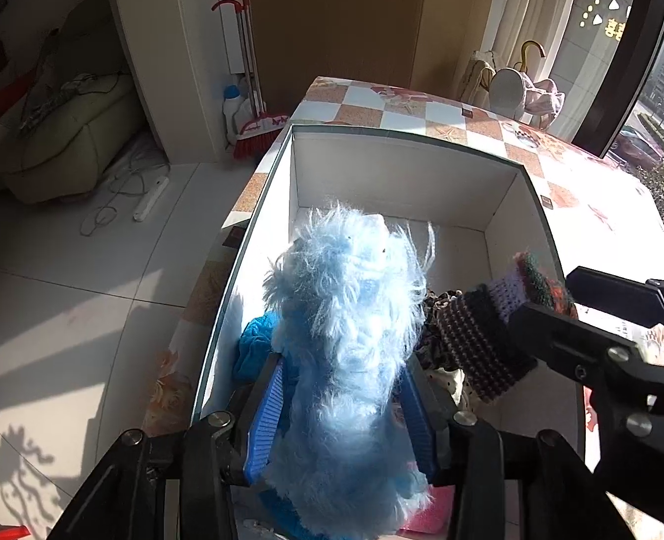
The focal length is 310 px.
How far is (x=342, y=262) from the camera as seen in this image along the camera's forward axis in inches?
4.21

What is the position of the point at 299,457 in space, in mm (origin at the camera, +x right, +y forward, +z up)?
(-13, 103, -73)

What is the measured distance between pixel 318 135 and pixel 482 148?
28.6 centimetres

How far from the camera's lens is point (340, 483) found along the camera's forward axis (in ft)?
0.315

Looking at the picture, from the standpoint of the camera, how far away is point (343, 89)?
1.484ft

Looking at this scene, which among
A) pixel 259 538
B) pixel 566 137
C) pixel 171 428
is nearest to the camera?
pixel 259 538

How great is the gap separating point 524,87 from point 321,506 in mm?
942

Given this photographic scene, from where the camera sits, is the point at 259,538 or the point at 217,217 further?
the point at 217,217

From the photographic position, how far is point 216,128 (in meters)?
1.111

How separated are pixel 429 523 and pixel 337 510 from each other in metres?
0.110

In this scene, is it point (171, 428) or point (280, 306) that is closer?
point (280, 306)

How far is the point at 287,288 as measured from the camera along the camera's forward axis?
0.384ft

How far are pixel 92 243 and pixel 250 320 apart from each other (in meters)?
1.230

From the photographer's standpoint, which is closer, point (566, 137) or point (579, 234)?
point (579, 234)

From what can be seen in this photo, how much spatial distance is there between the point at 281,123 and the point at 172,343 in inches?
40.38

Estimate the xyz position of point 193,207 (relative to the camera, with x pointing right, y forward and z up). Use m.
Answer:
(-0.525, 1.056, 0.242)

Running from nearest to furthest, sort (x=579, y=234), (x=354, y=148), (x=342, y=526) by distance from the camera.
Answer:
(x=342, y=526) → (x=354, y=148) → (x=579, y=234)

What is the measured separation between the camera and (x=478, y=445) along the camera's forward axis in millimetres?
60

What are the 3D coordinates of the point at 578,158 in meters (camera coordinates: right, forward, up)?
(0.461, 0.406, 0.219)

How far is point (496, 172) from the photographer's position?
0.232 m

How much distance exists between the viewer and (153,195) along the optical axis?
1073 millimetres

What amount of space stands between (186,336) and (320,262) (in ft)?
0.602

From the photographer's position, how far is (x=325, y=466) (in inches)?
3.82
